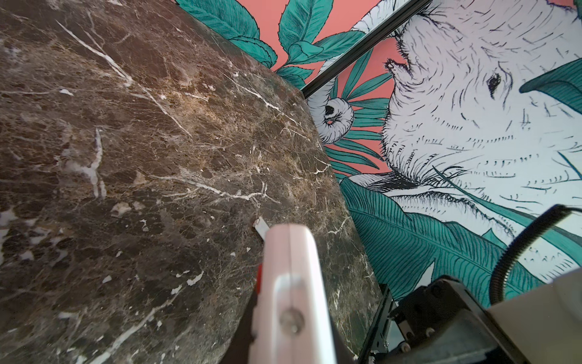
(1) What's the distance to the spot at pixel <150, 187> from the camera position?
Solution: 230 mm.
(2) How far apart, point to point, are the spot at pixel <150, 187> and the spot at pixel <441, 44>?
Solution: 814 mm.
(3) The spot at pixel <181, 100> is how far from the camera?
Solution: 312 mm.
(4) I want to know how far the spot at pixel <68, 324> is from the camera.
Solution: 149 mm.
(5) Tell me if the spot at pixel <441, 44> is nearer to the camera than 400 mm. True or false?
Solution: False.
(6) What depth does the camera see the spot at pixel <284, 32> at?
Solution: 588 mm.
(7) The spot at pixel <292, 76> closer than 1600 mm to the lens? True or false?
Solution: True.
(8) How far is the spot at pixel <71, 99> from where the picture was taken?
Solution: 204 mm.
